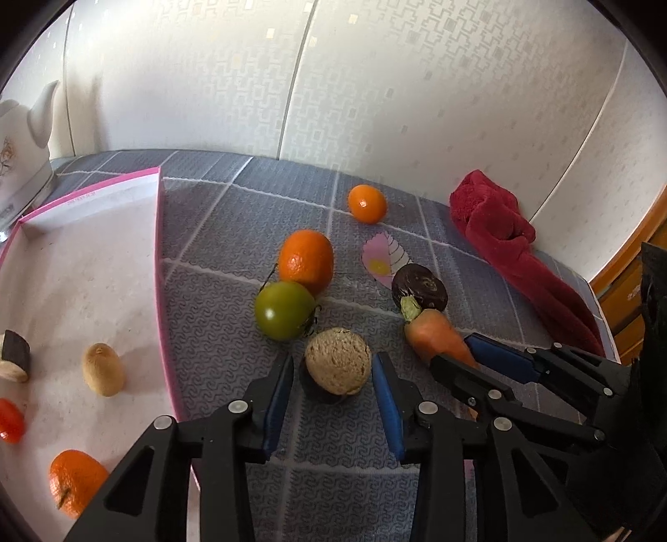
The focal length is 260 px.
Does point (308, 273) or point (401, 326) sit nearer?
point (308, 273)

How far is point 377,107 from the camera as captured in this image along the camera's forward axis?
0.226 m

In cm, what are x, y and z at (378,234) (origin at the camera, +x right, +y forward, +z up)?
(4.4, 23.1, 5.2)

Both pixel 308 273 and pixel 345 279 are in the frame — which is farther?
pixel 345 279

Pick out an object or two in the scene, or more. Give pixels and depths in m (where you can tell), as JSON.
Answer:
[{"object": "kiwi", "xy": [103, 369]}, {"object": "red tomato", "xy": [11, 421]}, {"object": "wooden cabinet", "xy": [625, 292]}, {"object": "green tomato", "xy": [286, 311], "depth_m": 0.128}, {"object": "pink-rimmed tray", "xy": [154, 250]}]

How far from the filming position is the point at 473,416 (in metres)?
0.141

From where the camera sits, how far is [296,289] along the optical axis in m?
0.135

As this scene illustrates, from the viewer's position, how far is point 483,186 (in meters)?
0.221

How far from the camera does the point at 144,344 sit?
118 mm

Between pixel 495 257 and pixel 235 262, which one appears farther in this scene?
pixel 495 257

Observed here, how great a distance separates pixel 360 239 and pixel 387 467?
6.92 inches

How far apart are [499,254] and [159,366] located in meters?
0.295

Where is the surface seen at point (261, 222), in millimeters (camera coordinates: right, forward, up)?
(-58, 203, 57)

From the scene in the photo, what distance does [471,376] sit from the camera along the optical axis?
0.113 m

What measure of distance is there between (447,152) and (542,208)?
0.203 m

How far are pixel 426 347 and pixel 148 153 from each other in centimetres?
37.5

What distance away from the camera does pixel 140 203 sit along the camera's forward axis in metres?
0.177

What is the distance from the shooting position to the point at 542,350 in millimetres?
118
